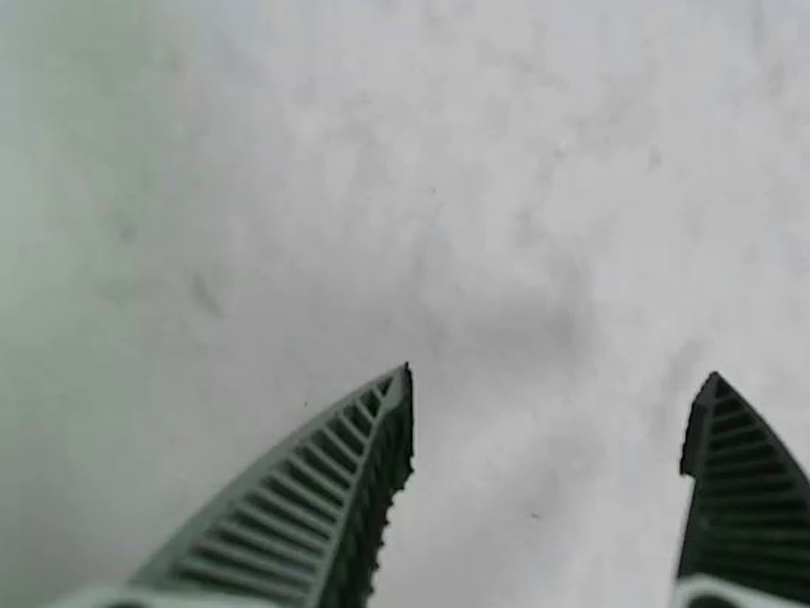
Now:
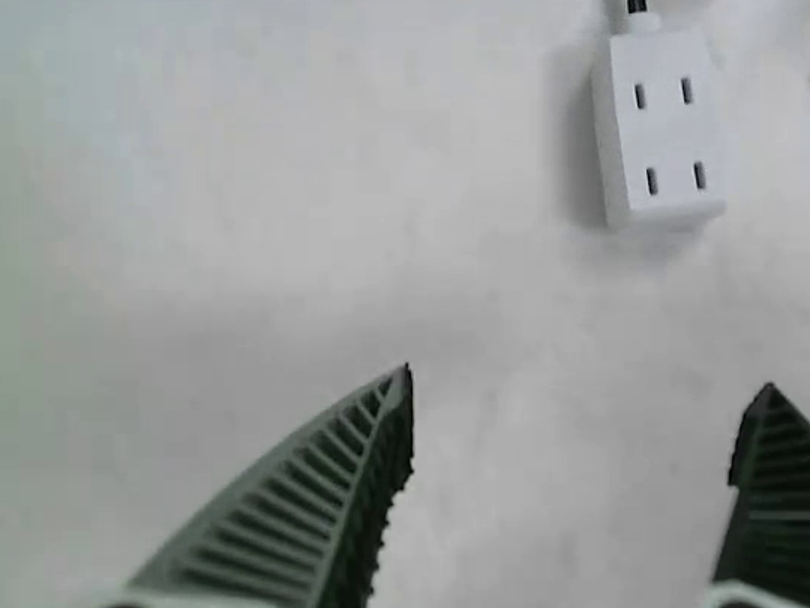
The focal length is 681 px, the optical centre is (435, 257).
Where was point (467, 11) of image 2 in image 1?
out of view
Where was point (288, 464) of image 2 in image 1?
on the gripper
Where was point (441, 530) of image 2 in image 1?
out of view
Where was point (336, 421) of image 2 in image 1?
on the gripper
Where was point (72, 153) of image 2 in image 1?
out of view
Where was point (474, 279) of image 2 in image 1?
out of view
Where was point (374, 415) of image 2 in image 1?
on the gripper
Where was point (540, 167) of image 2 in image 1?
out of view
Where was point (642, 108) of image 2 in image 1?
out of view
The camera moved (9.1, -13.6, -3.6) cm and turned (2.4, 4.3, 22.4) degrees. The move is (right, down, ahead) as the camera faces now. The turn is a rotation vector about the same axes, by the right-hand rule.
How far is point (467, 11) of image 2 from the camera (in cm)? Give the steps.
Match in image 1: out of view, so can't triangulate
Estimated depth ≈ 18.6 cm
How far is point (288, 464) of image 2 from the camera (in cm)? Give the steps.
Match in image 1: it moves with the camera, so can't triangulate
Estimated depth ≈ 9.9 cm
